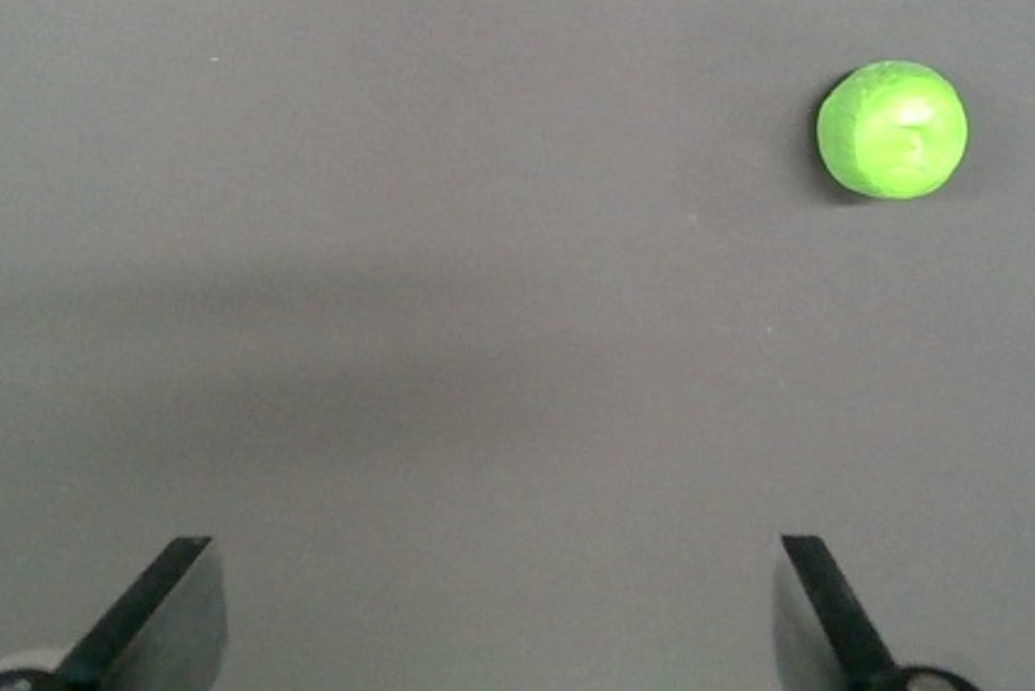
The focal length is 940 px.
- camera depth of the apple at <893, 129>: 47.0 centimeters.
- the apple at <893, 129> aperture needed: 7.7 centimeters.
